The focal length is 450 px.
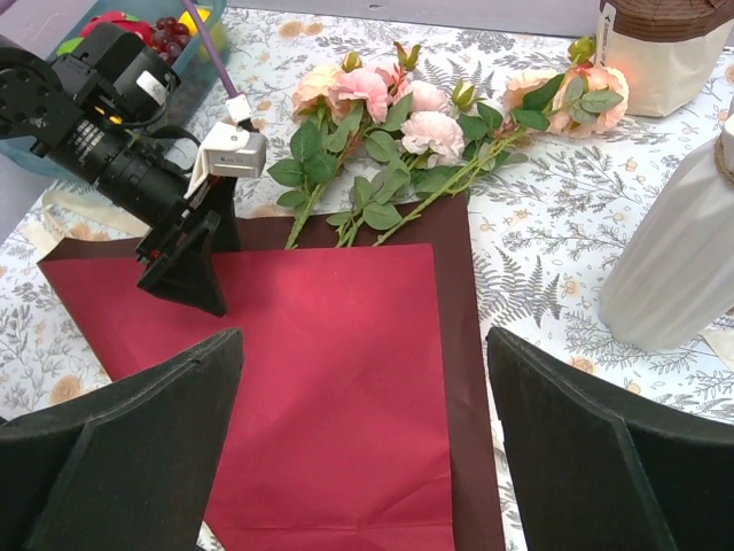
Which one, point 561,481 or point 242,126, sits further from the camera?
point 242,126

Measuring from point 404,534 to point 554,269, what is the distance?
28.3 cm

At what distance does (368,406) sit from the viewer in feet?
1.42

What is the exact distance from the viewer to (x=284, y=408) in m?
0.45

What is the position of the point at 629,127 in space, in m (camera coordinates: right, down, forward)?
(0.296, -0.172, 0.504)

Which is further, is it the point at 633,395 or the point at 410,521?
the point at 410,521

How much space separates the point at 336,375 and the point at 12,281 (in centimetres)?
48.8

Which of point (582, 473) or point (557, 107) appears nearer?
point (582, 473)

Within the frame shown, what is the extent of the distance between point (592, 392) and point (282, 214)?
19.68 inches

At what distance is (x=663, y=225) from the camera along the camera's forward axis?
11.01 inches

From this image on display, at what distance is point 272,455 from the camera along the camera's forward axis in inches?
16.94

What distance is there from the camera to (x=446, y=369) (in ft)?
1.41

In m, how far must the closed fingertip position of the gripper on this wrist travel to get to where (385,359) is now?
0.30

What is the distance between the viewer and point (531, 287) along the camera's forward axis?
17.66 inches

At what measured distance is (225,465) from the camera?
0.44 metres

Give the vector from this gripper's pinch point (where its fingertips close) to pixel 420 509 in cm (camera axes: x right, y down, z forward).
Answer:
(4.4, 16.5, 21.3)

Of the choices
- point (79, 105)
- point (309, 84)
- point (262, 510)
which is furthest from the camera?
point (309, 84)

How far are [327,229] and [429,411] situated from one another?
236 mm

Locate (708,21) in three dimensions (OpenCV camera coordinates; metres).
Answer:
(0.309, -0.235, 0.405)

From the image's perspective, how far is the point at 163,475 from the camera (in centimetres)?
9.3

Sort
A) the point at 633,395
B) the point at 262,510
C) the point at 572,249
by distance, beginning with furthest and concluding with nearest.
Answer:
1. the point at 572,249
2. the point at 262,510
3. the point at 633,395

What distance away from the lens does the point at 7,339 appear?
56.4 centimetres

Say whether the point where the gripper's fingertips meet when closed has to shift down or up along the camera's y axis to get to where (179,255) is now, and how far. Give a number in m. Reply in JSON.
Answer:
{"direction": "up", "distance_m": 0.041}

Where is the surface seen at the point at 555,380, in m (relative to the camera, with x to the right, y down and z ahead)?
(0.041, 0.022, 0.097)

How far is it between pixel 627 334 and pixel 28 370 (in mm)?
655

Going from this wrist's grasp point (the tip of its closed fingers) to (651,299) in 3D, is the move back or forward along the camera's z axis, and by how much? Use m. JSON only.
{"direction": "forward", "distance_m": 0.178}
